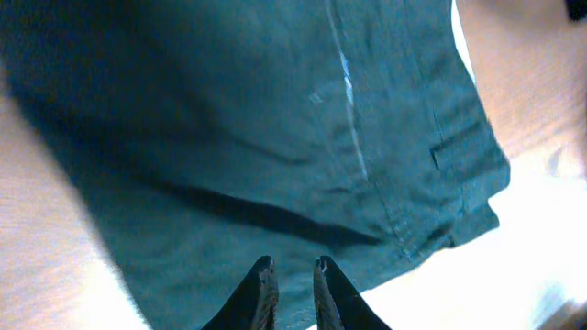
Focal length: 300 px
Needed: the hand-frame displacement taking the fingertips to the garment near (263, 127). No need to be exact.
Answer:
2 centimetres left / 1 centimetre up / 10 centimetres forward
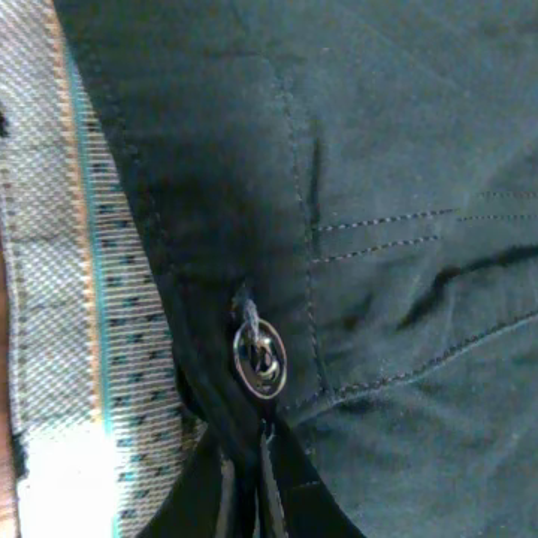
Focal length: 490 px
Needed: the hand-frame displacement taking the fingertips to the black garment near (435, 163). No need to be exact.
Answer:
6 centimetres right / 4 centimetres up / 8 centimetres forward
